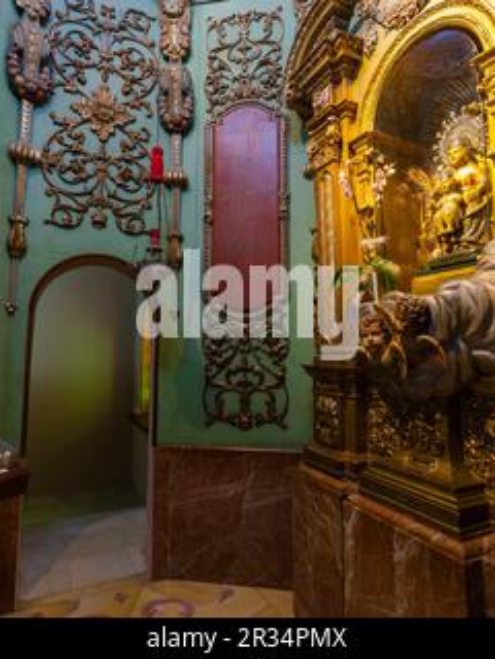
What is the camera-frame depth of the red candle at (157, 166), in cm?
351.4
